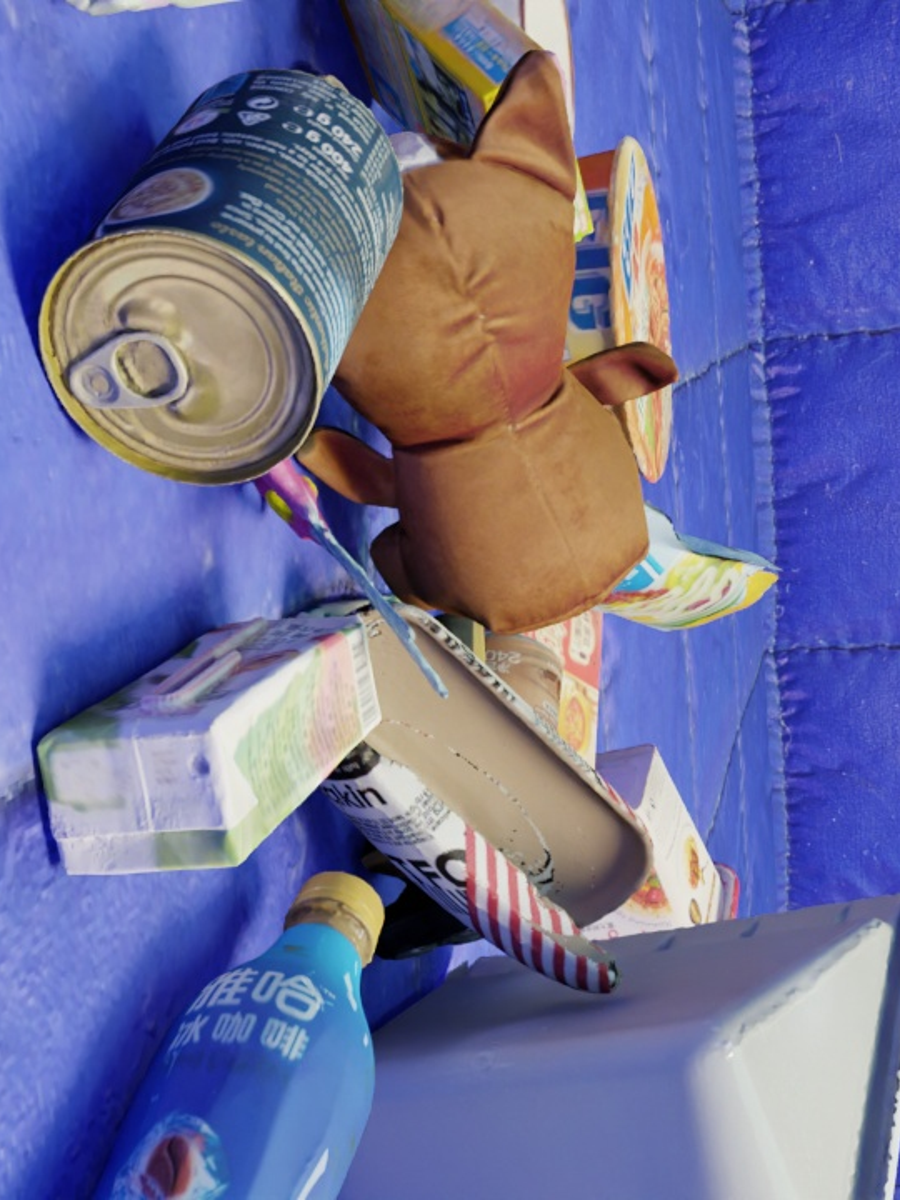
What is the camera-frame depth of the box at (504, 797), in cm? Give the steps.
Edges: (316, 609), (598, 918)
True size across the view ~ 15.3 cm
Size in pixels = sqrt((598 - 316)**2 + (918 - 609)**2) = 418 px
Focal length ~ 1530 px
Depth = focal length * true size / size in pixels = 1530 * 15.3 / 418 = 56.0 cm
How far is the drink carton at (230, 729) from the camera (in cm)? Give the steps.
Edges: (60, 852), (368, 655)
True size across the view ~ 10.5 cm
Size in pixels = sqrt((368 - 60)**2 + (852 - 655)**2) = 366 px
Depth = focal length * true size / size in pixels = 1530 * 10.5 / 366 = 43.9 cm
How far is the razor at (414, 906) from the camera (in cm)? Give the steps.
Edges: (436, 615), (423, 955)
True size across the view ~ 14.5 cm
Size in pixels = sqrt((436 - 423)**2 + (955 - 615)**2) = 340 px
Depth = focal length * true size / size in pixels = 1530 * 14.5 / 340 = 65.2 cm
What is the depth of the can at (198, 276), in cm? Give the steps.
Edges: (374, 116), (106, 450)
True size across the view ~ 12.0 cm
Size in pixels = sqrt((374 - 106)**2 + (450 - 116)**2) = 428 px
Depth = focal length * true size / size in pixels = 1530 * 12.0 / 428 = 42.9 cm
